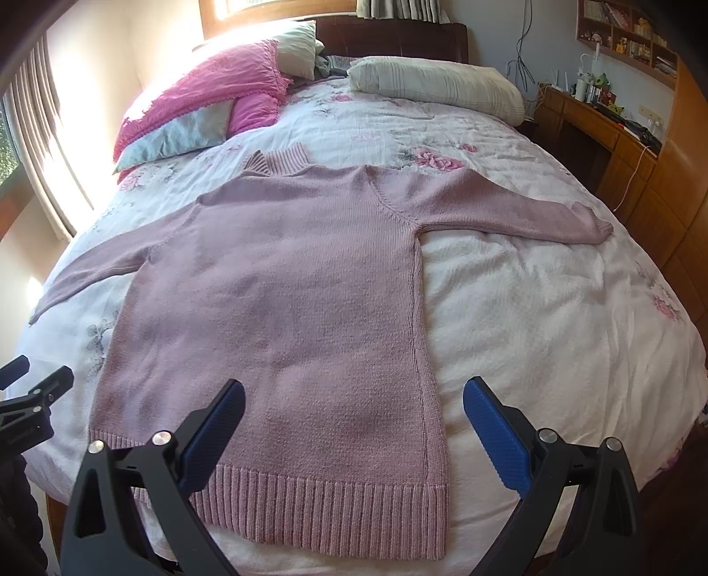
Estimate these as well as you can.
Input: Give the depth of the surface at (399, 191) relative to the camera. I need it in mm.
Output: Approximately 408 mm
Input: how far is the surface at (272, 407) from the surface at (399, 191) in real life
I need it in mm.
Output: Approximately 359 mm
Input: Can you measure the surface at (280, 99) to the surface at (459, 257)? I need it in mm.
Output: Approximately 844 mm
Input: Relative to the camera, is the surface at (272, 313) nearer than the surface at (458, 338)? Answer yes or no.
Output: No
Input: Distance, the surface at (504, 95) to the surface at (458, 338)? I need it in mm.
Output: Approximately 1144 mm
